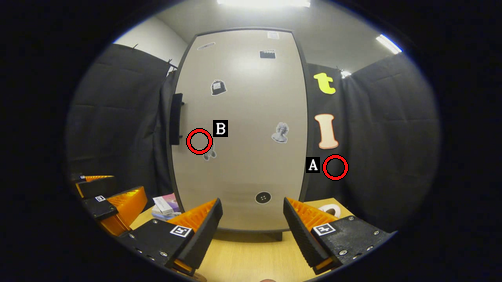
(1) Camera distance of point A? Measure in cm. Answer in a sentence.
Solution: The camera sees point A at a depth of 78.4 centimeters.
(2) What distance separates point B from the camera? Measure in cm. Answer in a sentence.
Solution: Point B has a depth from the camera of 19.1 centimeters.
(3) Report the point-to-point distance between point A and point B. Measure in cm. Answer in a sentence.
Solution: The distance separating point A and point B is roughly 95.5 centimeters.
